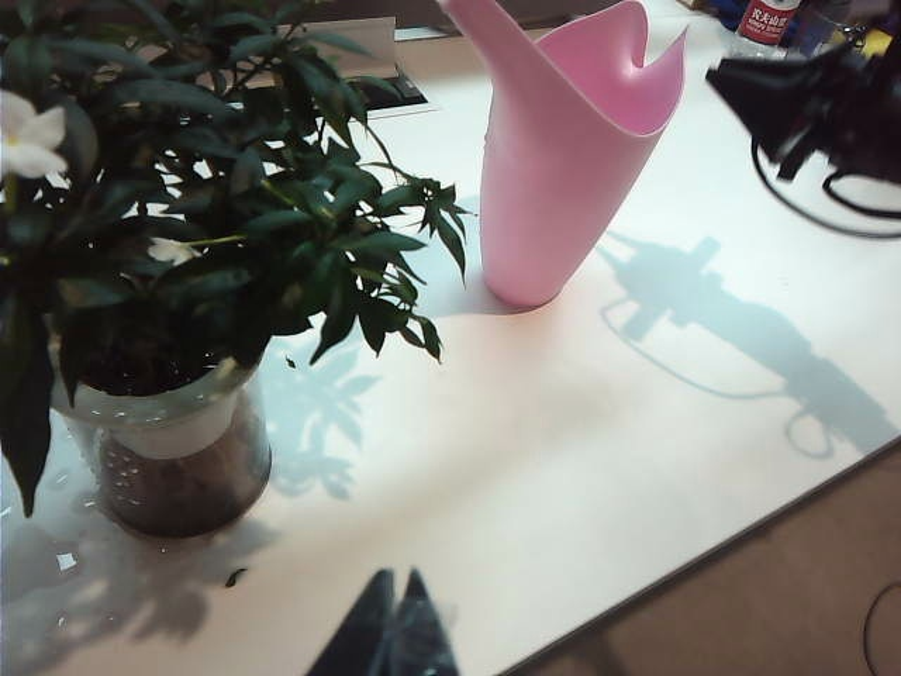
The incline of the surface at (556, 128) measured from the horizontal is 74°.
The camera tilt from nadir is 41°.
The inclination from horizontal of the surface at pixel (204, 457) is 88°.
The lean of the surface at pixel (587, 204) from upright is 9°.
